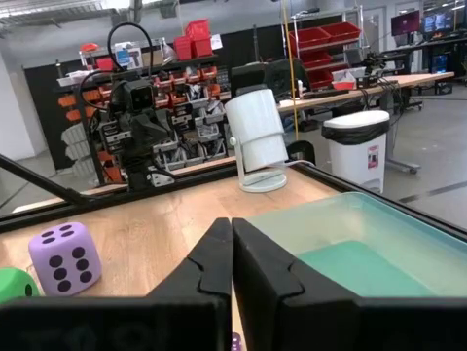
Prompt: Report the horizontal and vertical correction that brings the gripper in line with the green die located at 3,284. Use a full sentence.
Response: For the TCP to aim directly at the green die located at 3,284, the required in-plane correction is 222 mm to the left and 172 mm down.

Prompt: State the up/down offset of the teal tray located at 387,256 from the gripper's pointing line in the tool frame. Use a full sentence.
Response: In the gripper's frame, the teal tray located at 387,256 sits relative to its pointing line, up or down, at 170 mm down.

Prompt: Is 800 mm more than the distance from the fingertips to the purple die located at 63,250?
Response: yes

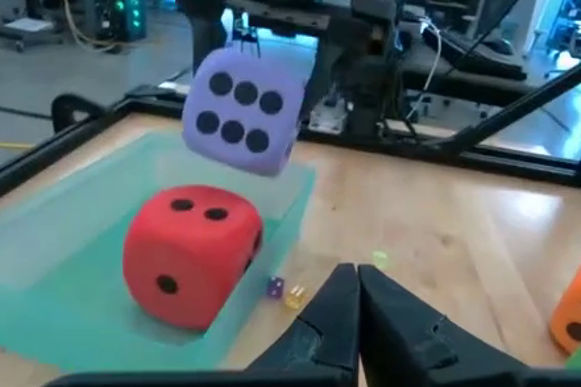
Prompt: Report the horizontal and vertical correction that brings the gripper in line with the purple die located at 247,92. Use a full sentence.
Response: For the TCP to aim directly at the purple die located at 247,92, the required in-plane correction is 60 mm to the left and 27 mm up.

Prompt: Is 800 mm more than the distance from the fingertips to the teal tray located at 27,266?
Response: yes

